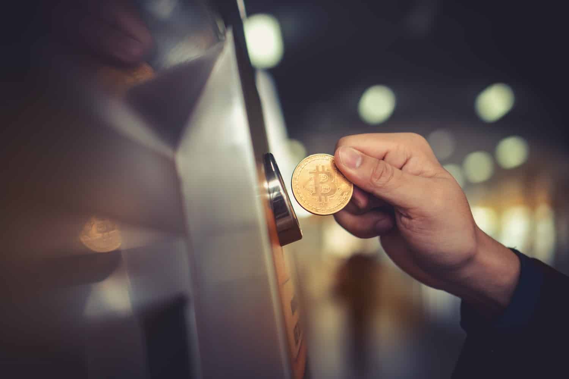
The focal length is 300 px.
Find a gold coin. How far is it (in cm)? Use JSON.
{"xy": [321, 185], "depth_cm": 19.0}
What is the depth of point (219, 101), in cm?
12.4
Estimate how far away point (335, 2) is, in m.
0.275
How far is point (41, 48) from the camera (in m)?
0.072
